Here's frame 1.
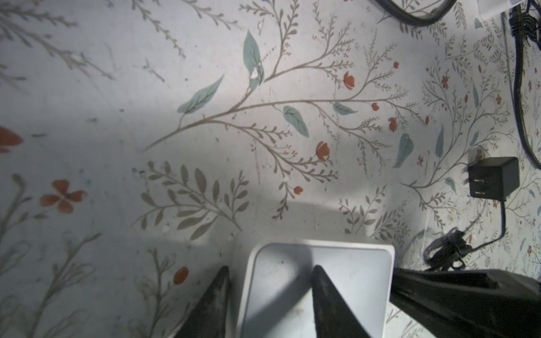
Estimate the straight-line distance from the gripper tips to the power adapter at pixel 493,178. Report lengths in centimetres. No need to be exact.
27 cm.

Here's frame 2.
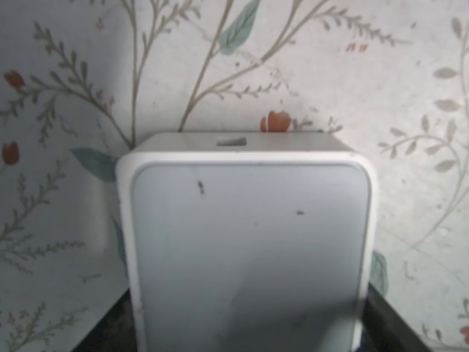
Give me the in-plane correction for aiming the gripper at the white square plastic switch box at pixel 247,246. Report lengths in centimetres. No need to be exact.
Right 0 cm, up 3 cm.

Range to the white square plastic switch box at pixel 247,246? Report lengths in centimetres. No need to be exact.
7 cm.

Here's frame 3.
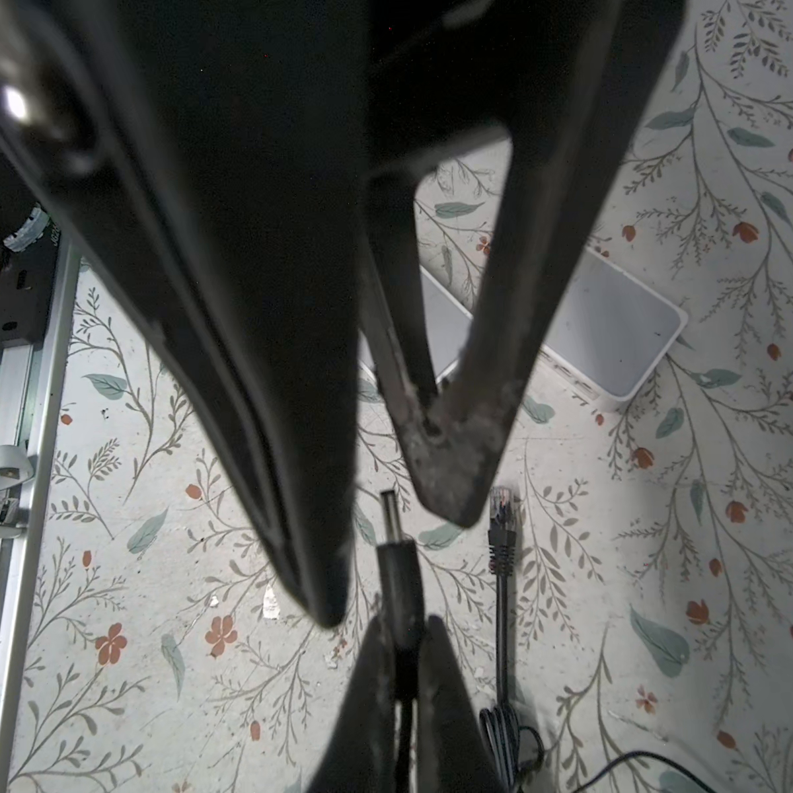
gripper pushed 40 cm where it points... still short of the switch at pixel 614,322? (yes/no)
No.

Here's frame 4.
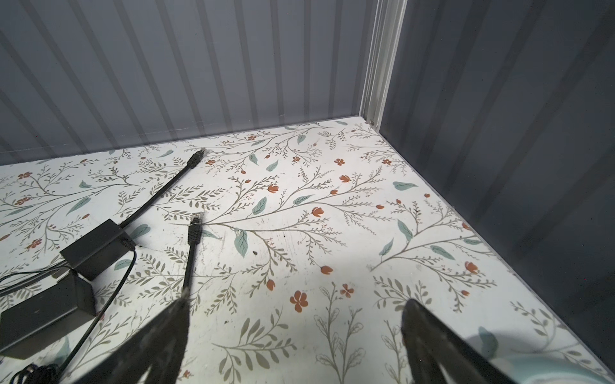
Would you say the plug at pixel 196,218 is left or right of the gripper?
Left.

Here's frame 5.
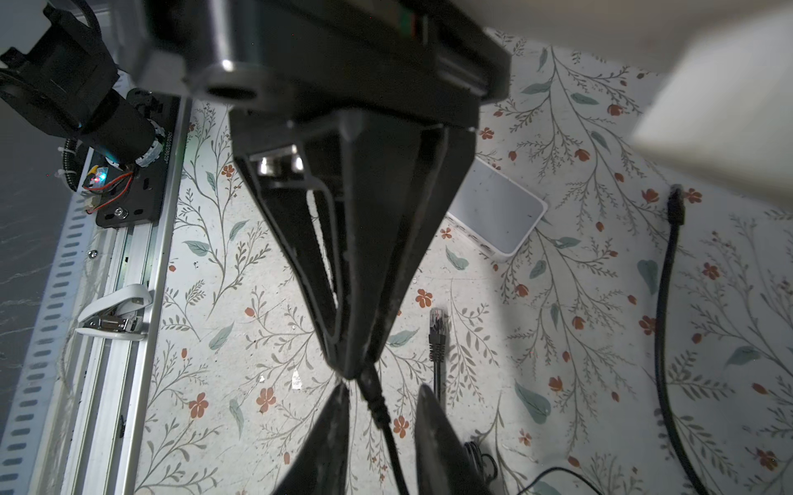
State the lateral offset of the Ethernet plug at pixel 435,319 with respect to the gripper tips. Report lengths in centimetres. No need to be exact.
Right 5 cm.

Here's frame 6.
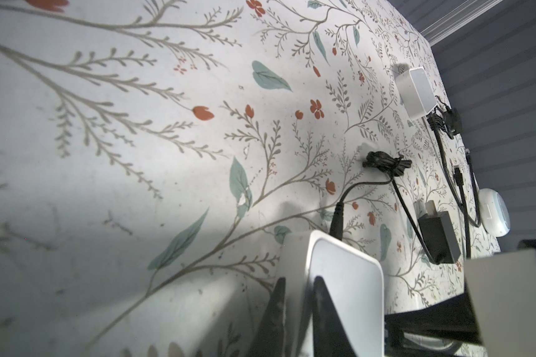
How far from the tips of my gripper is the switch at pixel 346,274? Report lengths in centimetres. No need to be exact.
3 cm.

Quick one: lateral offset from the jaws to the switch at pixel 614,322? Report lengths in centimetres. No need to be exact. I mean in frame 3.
Right 12 cm.

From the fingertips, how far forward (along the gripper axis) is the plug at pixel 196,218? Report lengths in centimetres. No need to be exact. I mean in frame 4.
17 cm.

